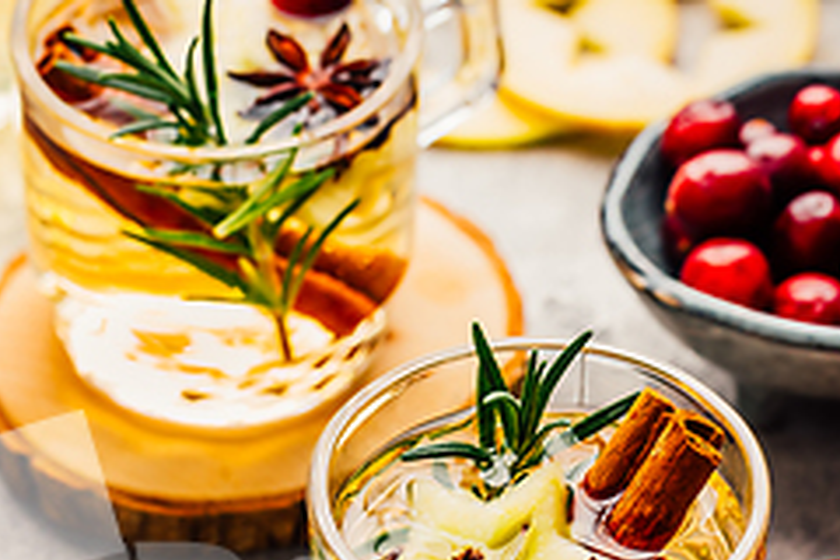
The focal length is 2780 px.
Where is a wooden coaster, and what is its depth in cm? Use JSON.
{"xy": [204, 463], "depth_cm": 56.8}
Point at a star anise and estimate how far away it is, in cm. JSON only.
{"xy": [309, 78], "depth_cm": 54.1}
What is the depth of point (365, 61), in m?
0.547
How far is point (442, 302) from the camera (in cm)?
59.7
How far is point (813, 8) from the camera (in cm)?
66.8
